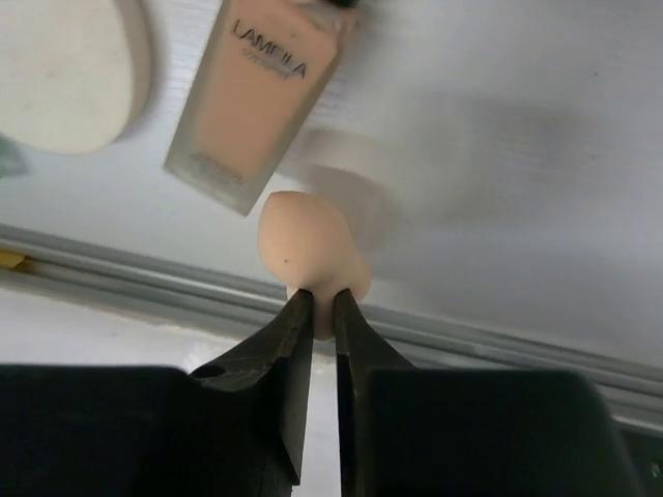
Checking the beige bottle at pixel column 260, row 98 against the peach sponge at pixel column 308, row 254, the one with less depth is the beige bottle.
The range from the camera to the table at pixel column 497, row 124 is 13.6 centimeters.
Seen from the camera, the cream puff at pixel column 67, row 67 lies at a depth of 13.4 centimeters.
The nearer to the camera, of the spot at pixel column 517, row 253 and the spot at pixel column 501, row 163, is the spot at pixel column 501, row 163.
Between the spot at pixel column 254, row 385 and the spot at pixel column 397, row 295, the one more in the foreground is the spot at pixel column 254, row 385.
